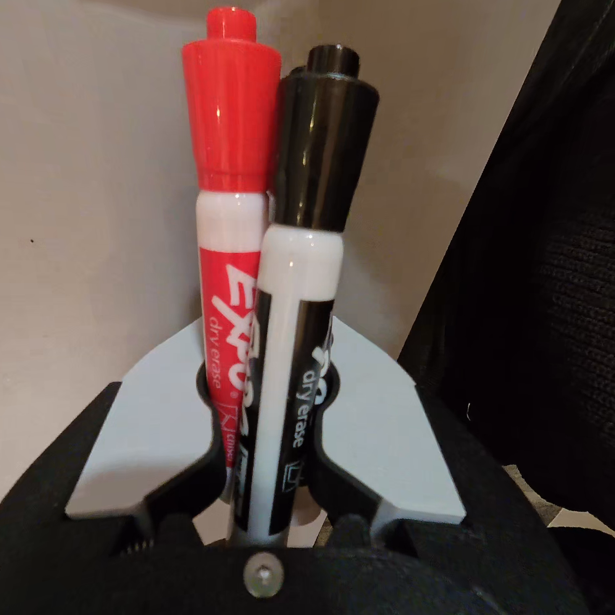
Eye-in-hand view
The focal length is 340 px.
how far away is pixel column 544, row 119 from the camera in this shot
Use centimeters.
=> It's about 25.0cm away.
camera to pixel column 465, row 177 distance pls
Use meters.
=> 0.163m from the camera.
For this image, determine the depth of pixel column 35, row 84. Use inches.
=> Depth: 3.9in.
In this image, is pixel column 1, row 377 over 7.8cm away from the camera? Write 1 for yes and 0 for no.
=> 1
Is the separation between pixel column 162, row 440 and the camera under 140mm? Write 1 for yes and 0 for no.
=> 1
